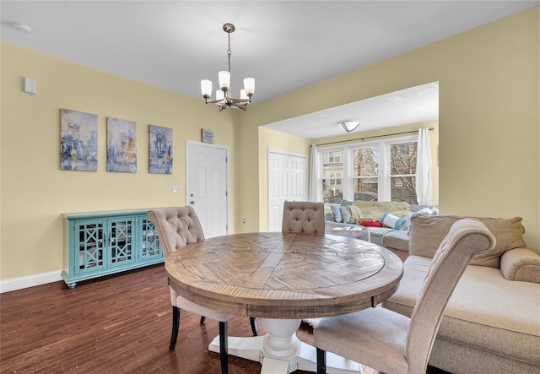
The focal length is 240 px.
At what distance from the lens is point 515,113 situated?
2.22m

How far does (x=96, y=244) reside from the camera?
295 centimetres

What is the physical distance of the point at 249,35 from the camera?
2.50m

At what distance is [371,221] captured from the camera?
4637 mm

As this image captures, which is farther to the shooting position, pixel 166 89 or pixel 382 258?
pixel 166 89

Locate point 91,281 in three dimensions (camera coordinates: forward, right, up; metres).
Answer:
(3.00, -2.22, -1.17)

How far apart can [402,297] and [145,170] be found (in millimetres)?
3645

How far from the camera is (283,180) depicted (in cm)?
547

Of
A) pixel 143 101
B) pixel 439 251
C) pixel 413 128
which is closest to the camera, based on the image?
pixel 439 251

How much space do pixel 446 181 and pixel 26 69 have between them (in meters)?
4.89

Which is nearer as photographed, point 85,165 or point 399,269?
point 399,269

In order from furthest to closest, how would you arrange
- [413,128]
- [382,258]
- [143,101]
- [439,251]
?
[413,128] → [143,101] → [382,258] → [439,251]

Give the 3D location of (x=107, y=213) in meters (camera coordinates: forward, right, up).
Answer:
(3.06, -2.06, -0.33)

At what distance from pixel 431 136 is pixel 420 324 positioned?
4865 mm

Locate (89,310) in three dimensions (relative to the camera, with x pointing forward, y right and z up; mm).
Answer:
(2312, -1734, -1180)

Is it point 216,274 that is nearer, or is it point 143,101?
point 216,274

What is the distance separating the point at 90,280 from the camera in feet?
9.91

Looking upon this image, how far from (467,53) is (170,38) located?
10.0ft

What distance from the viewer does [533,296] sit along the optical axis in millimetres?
1479

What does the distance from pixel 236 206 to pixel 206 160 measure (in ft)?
3.64

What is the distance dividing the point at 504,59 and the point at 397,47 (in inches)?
38.2

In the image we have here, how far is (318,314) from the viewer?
945mm

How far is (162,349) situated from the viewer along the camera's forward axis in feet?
5.74
